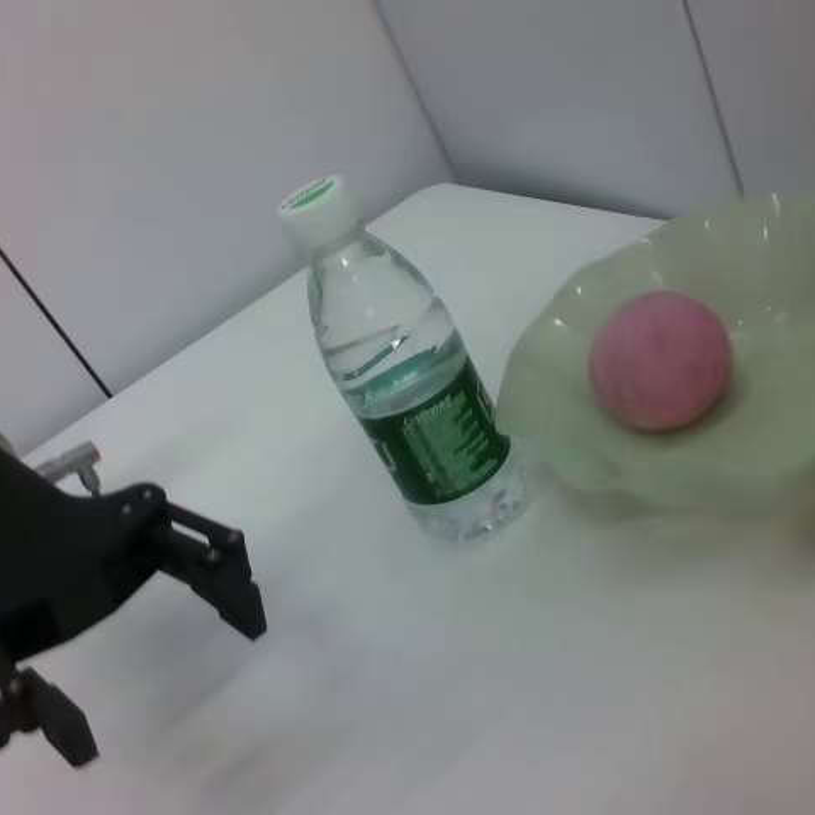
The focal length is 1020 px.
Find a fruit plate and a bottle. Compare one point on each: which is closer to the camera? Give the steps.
Fruit plate: pixel (803, 270), depth ≈ 50.9 cm
Bottle: pixel (396, 360), depth ≈ 43.5 cm
Compare the depths: 43.5 < 50.9
Answer: bottle
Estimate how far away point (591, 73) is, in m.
0.64
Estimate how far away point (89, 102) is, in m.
0.78
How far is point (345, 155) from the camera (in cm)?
89.1
